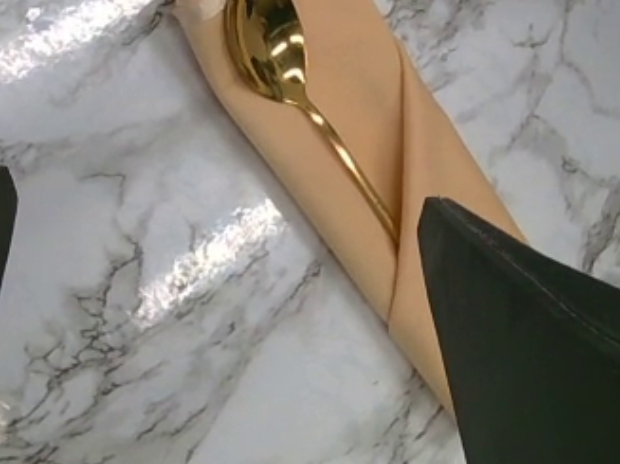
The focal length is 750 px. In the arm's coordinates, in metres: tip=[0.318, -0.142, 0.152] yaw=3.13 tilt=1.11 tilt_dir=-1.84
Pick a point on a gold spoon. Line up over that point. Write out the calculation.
Gold spoon: pixel (264, 33)
Going straight down, the gripper lands at: (54, 231)
Error right in the picture ≈ 0.072 m
Error up in the picture ≈ 0.076 m
Picture right, in the arm's axes = (cos(yaw), sin(yaw)) = (cos(3.13), sin(3.13)) = (-1.000, 0.012)
Picture up, in the arm's axes = (-sin(yaw), cos(yaw)) = (-0.012, -1.000)
Move = error right * picture right + error up * picture up = 0.072 * (-1.000, 0.012) + 0.076 * (-0.012, -1.000) = (-0.073, -0.075) m
Goal = tip + move = (0.318, -0.142) + (-0.073, -0.075) = (0.245, -0.217) m
Length of the move = sqrt((-0.073)^2 + (-0.075)^2) = 0.105 m
Lined up before the move (within 0.02 m)? 0.105 >= 0.02, so no
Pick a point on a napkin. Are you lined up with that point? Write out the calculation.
Napkin: pixel (364, 86)
Going straight down, the gripper lands at: (54, 231)
Error right in the picture ≈ 0.127 m
Error up in the picture ≈ 0.062 m
Picture right, in the arm's axes = (cos(yaw), sin(yaw)) = (cos(3.13), sin(3.13)) = (-1.000, 0.012)
Picture up, in the arm's axes = (-sin(yaw), cos(yaw)) = (-0.012, -1.000)
Move = error right * picture right + error up * picture up = 0.127 * (-1.000, 0.012) + 0.062 * (-0.012, -1.000) = (-0.128, -0.060) m
Goal = tip + move = (0.318, -0.142) + (-0.128, -0.060) = (0.190, -0.202) m
Length of the move = sqrt((-0.128)^2 + (-0.060)^2) = 0.141 m
Lined up (within 0.02 m)? 0.141 >= 0.02, so no
